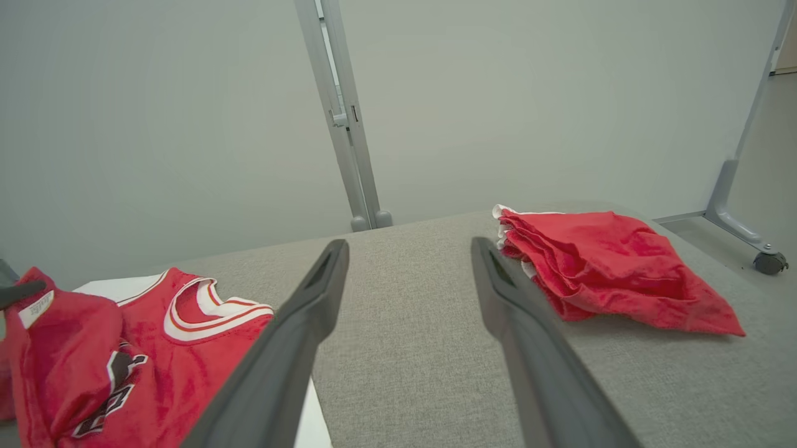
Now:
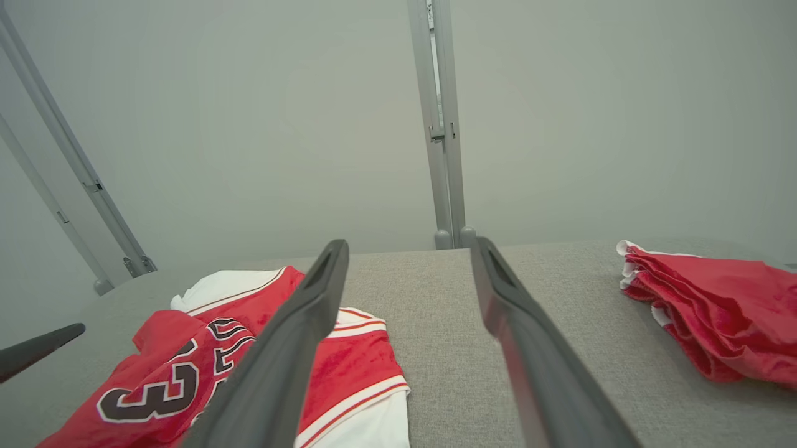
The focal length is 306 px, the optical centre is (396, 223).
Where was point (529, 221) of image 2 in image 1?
[439, 200]
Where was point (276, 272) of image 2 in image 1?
[159, 276]
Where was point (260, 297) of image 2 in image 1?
[138, 305]
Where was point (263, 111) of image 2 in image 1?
[142, 101]
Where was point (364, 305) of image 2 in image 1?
[254, 297]
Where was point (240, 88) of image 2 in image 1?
[111, 76]
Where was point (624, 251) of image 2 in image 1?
[498, 214]
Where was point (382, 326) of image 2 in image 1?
[267, 311]
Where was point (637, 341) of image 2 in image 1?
hidden
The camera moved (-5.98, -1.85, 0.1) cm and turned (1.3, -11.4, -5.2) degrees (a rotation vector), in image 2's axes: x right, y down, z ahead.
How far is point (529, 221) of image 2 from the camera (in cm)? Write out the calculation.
Match in image 1: (439, 200)
Lens distortion: small
Without the rotation = (439, 200) rotated by (-1.3, 11.4, 5.2) degrees = (505, 213)
Disparity in x = 505 - 529 = -24 px
Pixels from centre = 505 - 396 = 109 px
Depth = (focal length · move right - pixels from centre · move ahead) / disparity = (306 · (-5.98) - 109 · 0.1) / (-24) = (-1829.88 - 10.9) / (-24) = -1840.78 / (-24) = 76.7 cm
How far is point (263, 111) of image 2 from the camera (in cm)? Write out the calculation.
Match in image 1: (142, 101)
Lens distortion: too large to triangulate
Depth ≈ 72.1 cm
